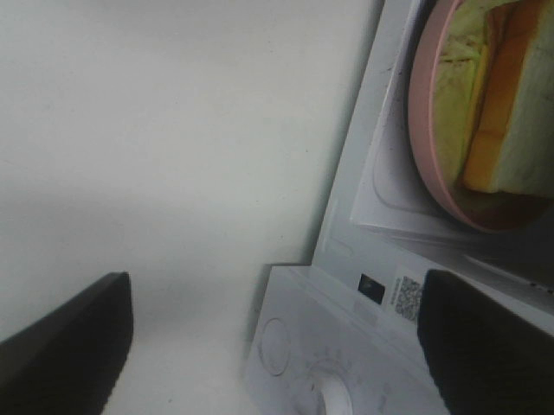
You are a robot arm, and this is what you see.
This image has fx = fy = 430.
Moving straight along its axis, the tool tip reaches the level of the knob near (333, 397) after 7.3 centimetres.
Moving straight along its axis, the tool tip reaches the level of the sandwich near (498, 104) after 18.2 centimetres.
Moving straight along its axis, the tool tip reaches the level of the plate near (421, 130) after 17.1 centimetres.
